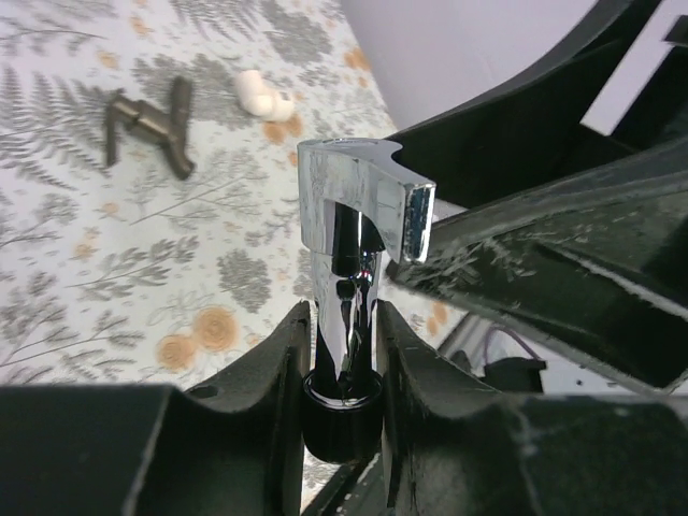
Operator: How far away from the viewer does the white elbow fitting sit? Answer in metres.
Robot: 0.459 m from the camera.
Operator: What is the longest dimension of the white elbow fitting? Answer in metres.
Robot: close to 0.074 m
Operator: What width must the gripper clear to close on the white elbow fitting? Answer in metres.
Robot: Around 0.039 m across.
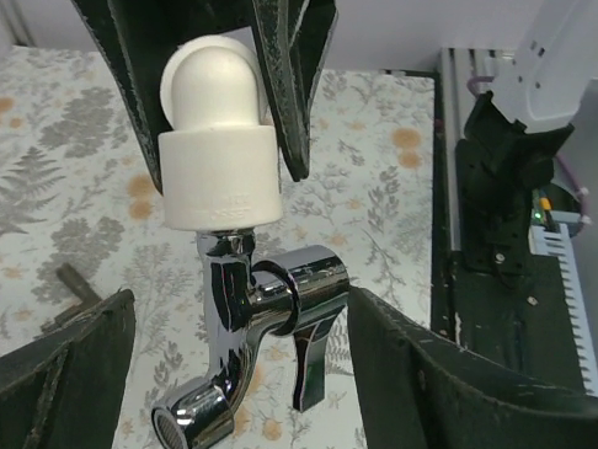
Operator: How far away from the viewer does the white elbow fitting sit? Answer in metres.
Robot: 0.136 m from the camera.
